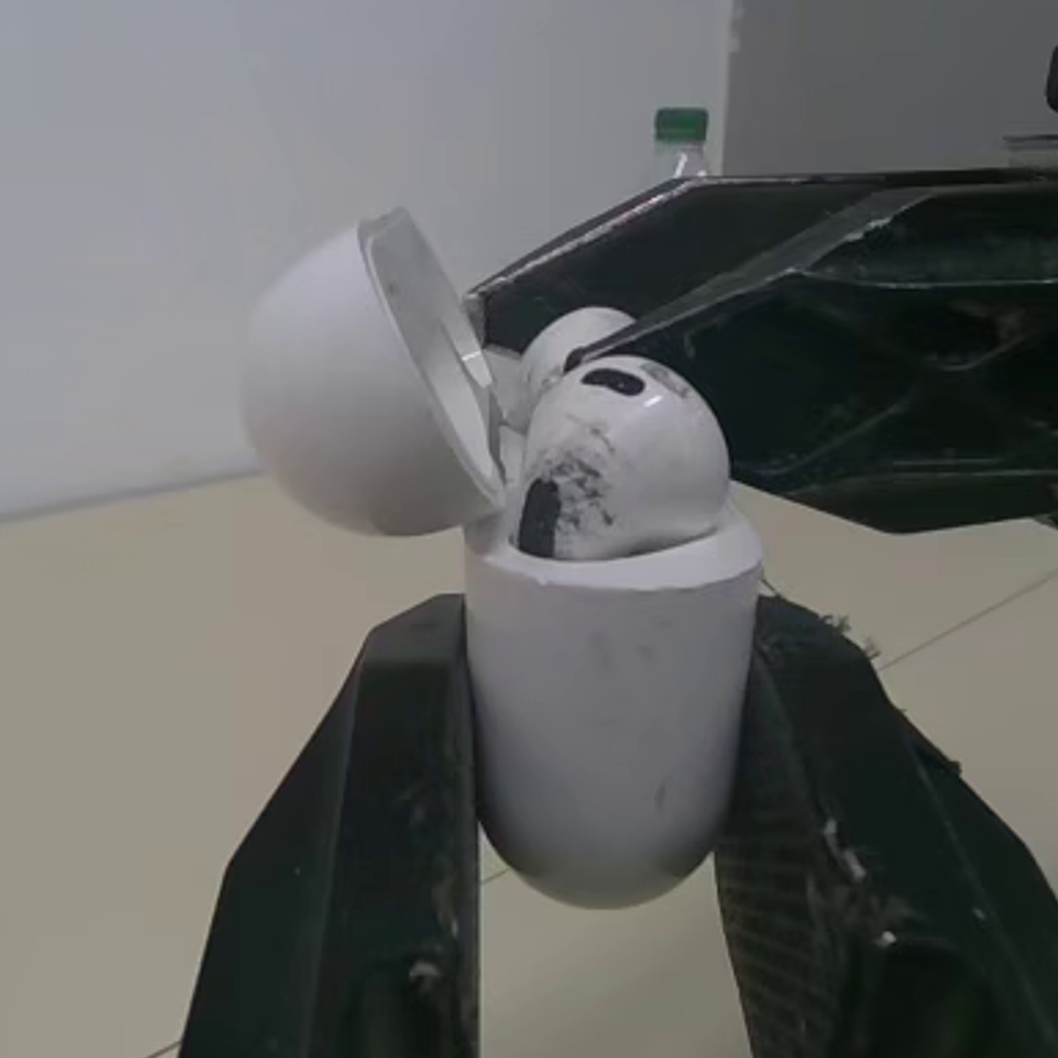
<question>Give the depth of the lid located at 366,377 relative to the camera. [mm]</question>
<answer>66</answer>
